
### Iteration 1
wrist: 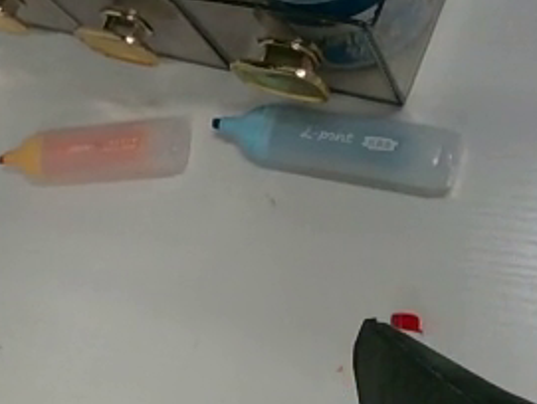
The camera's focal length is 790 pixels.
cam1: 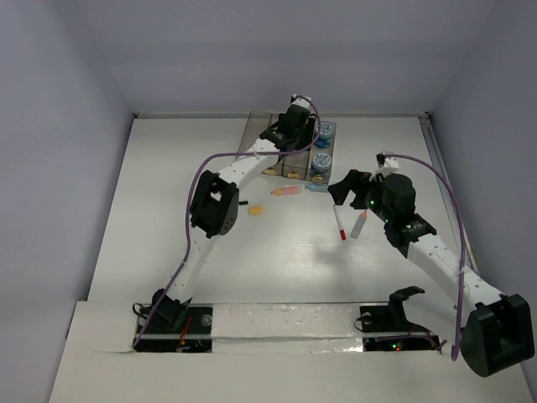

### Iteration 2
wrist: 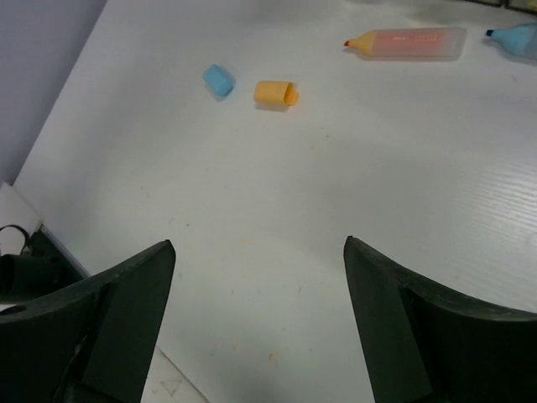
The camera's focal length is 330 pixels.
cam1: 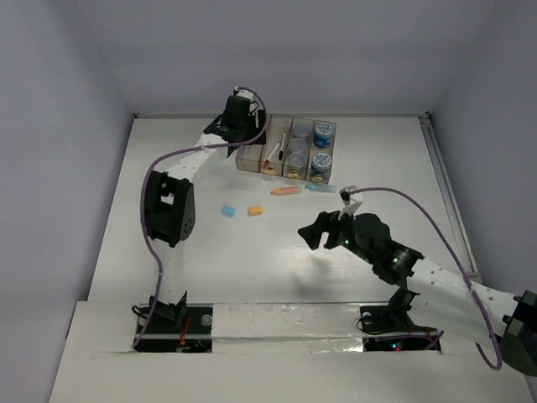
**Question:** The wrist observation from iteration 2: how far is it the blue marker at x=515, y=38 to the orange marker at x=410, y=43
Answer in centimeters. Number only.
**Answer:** 7.4

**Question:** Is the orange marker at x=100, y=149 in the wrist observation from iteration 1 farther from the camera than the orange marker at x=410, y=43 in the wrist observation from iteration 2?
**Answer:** yep


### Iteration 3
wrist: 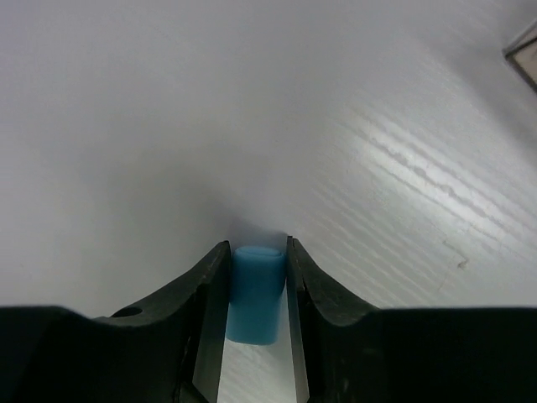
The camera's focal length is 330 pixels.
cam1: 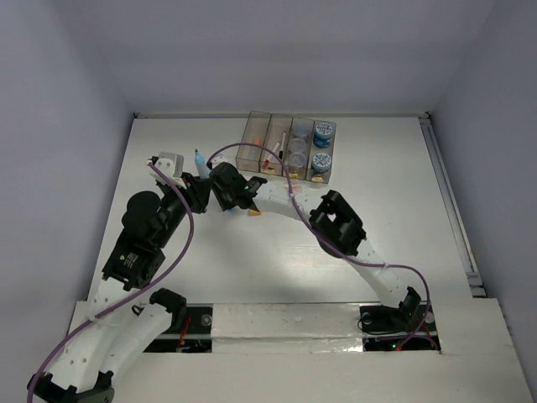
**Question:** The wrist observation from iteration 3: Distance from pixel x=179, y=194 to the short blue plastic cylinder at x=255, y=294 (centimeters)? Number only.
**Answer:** 5.7

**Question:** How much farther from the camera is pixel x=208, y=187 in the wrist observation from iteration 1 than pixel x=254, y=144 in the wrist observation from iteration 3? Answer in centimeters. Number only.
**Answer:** 19.6

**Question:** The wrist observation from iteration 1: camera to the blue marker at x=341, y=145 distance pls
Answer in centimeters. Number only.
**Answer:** 31.3

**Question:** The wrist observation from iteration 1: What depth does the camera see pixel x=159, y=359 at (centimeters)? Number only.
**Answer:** 32.4

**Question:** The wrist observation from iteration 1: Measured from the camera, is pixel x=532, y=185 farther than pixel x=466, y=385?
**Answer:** yep

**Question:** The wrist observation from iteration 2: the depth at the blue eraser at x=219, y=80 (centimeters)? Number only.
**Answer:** 37.9

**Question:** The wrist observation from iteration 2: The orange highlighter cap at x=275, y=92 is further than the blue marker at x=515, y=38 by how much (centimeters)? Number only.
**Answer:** 9.1

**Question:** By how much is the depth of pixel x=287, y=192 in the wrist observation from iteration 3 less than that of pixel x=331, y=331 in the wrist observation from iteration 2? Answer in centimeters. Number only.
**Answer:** 11.3

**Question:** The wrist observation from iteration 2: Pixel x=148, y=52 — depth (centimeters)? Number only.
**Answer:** 49.7

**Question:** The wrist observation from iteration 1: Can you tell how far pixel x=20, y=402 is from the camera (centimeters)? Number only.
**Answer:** 34.1

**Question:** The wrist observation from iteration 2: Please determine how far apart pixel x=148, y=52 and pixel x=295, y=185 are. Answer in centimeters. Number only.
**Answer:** 35.0

